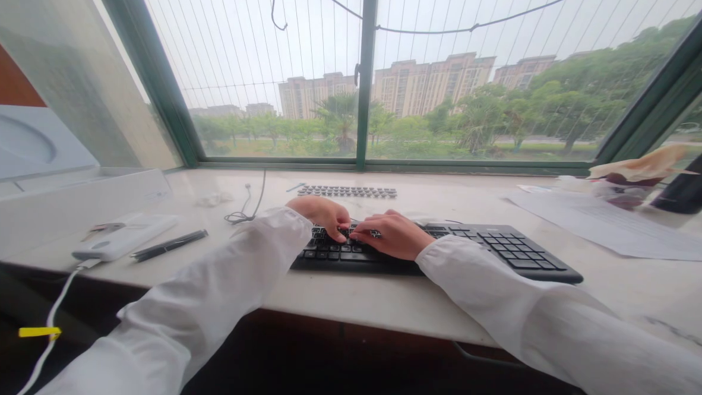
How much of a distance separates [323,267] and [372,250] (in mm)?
87

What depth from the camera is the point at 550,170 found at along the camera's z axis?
0.83 meters

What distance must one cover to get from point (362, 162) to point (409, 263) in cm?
64.1

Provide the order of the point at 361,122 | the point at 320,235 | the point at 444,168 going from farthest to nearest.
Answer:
the point at 444,168
the point at 361,122
the point at 320,235

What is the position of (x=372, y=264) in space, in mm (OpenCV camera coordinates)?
(32, 139, 301)

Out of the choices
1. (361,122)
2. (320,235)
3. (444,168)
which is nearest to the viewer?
(320,235)

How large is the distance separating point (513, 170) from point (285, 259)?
101.9cm

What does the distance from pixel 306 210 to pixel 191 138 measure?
1.10 metres

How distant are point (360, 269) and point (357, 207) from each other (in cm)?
24.4

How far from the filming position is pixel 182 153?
0.92 m

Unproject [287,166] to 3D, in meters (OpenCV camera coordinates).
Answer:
(-0.354, -0.226, 0.983)

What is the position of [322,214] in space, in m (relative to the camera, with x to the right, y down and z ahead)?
(-0.047, 0.036, 0.291)

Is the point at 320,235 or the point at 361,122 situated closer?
the point at 320,235

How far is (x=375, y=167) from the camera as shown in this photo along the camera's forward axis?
87.4 cm

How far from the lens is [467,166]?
839 millimetres

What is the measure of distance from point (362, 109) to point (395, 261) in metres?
0.71

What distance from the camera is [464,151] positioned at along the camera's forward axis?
6.37 m

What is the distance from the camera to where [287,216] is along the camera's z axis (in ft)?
0.80

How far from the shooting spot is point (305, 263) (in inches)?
11.44

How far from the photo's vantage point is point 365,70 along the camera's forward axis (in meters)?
0.62

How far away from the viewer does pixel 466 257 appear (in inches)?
9.19
